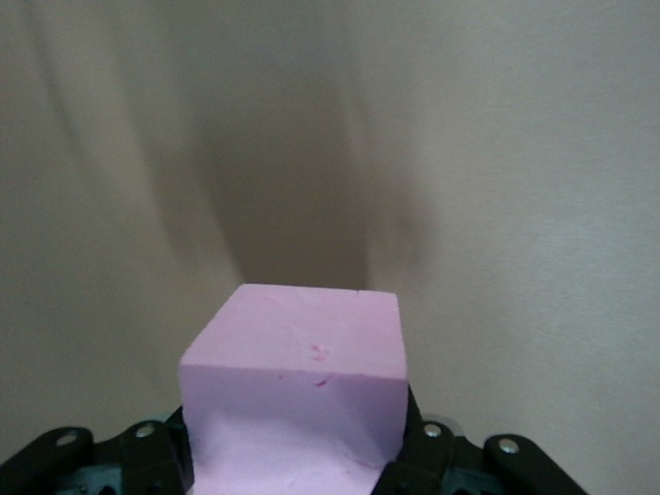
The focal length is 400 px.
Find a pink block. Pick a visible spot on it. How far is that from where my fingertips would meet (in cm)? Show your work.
Where the fingertips would meet: at (308, 402), depth ≈ 16.4 cm
Pink block: at (294, 381), depth ≈ 11.0 cm
Ahead = object depth - fingertip depth = 11.0 - 16.4 = -5.4 cm
Right of the fingertips ≈ 0.0 cm
Down from the fingertips ≈ -2.7 cm
Distance = sqrt(ahead^2 + right^2 + down^2) = sqrt((-5.4)^2 + 0.0^2 + (-2.7)^2) = 6.0 cm
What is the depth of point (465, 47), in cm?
17.1
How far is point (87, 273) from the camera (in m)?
0.264
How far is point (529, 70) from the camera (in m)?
0.167
